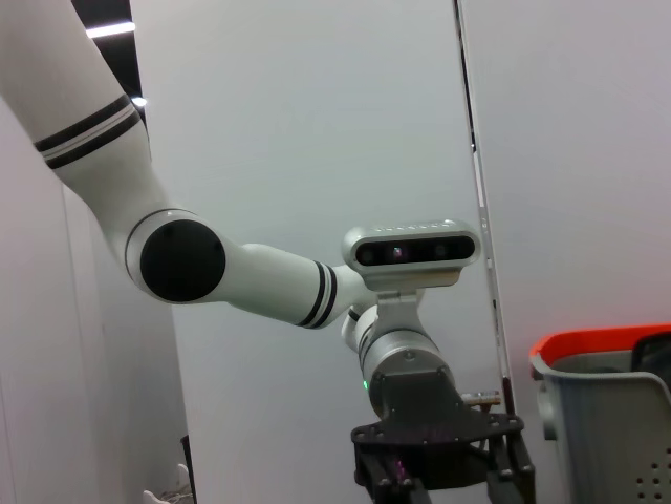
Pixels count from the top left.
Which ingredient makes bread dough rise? Yeast.
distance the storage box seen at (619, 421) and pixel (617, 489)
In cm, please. roughly 4.6 centimeters
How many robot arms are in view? One.
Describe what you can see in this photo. A white robot arm with dark bands reaches in from the upper left, with a camera and a black gripper mounted at its end. Behind it are plain pale panels, and a grey plastic basket with an orange-red rim stands at the right edge. A bright ceiling light shows in a dark gap at the top left.
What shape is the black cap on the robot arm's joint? It is round, like a disc.
